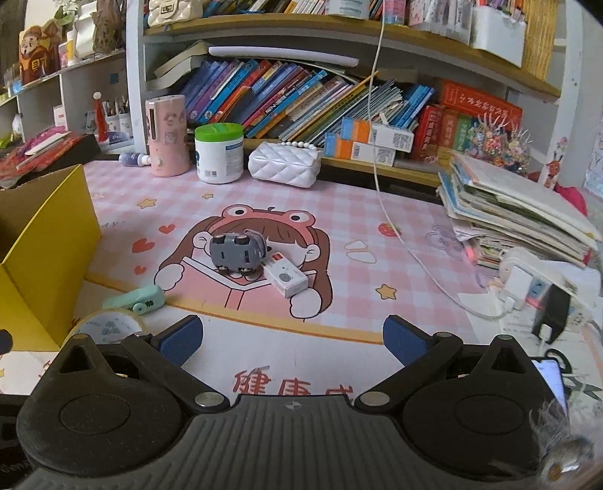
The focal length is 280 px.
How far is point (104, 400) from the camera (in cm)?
4.7
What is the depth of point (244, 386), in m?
0.215
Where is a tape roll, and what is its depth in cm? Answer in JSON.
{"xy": [105, 325], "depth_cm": 21.4}
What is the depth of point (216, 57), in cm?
53.4
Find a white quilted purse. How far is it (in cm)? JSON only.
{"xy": [275, 162], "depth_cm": 47.8}
